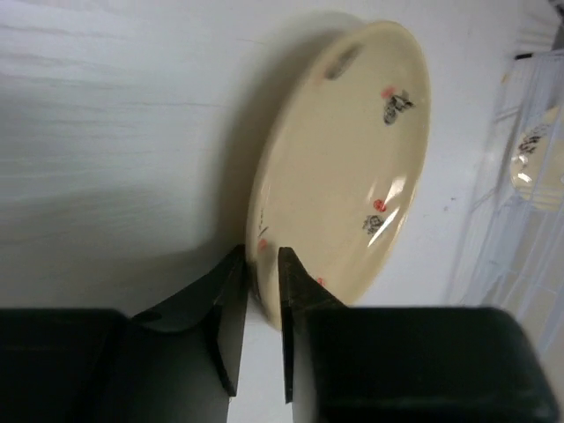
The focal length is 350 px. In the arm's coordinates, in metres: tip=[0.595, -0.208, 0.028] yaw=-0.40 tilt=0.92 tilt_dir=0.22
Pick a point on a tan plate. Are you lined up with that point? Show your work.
Tan plate: pixel (341, 163)
Going straight down, the gripper lands at: (261, 253)
Offset right in the image: about 0.056 m
Offset up in the image: about 0.028 m
Image right, in the arm's axes = (cos(yaw), sin(yaw)) = (cos(-0.40), sin(-0.40)) = (0.921, -0.389)
Image up, in the arm's axes = (-sin(yaw), cos(yaw)) = (0.389, 0.921)
Move = offset right * image right + offset up * image up = 0.056 * (0.921, -0.389) + 0.028 * (0.389, 0.921) = (0.062, 0.004) m
New position = tip + move = (0.595, -0.208) + (0.062, 0.004) = (0.657, -0.204) m
Distance to move = sqrt(0.062^2 + 0.004^2) = 0.062 m
Lined up (within 0.02 m)? 0.062 >= 0.02, so no
